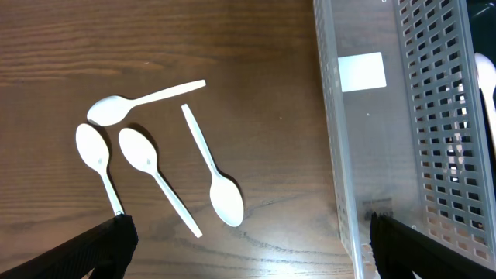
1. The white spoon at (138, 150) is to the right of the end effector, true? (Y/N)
N
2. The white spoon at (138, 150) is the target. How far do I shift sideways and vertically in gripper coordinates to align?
Move 14.4 centimeters left and 8.3 centimeters down.
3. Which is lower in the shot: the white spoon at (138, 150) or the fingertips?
In the shot, the fingertips appear lower than the white spoon at (138, 150).
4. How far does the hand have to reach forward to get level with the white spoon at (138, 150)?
Close to 21.4 centimeters.
